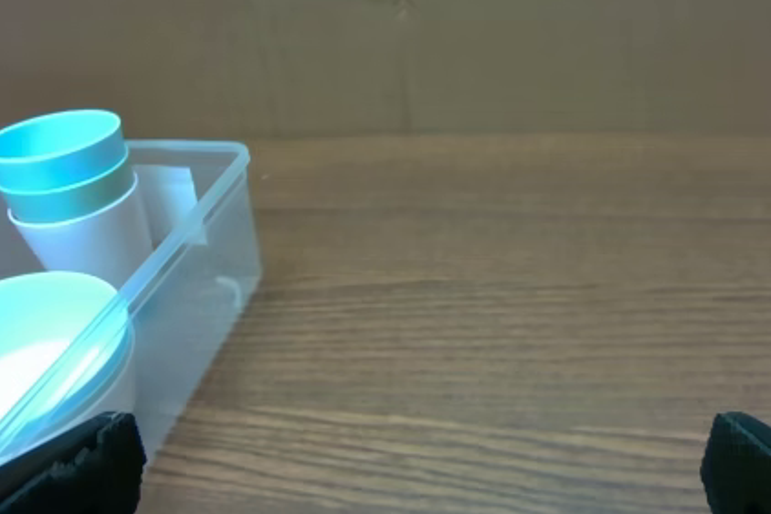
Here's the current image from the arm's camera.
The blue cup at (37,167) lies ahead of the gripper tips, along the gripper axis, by 242 mm.
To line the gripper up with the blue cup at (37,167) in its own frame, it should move 214 mm left and 34 mm down.
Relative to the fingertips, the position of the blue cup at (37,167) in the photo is higher.
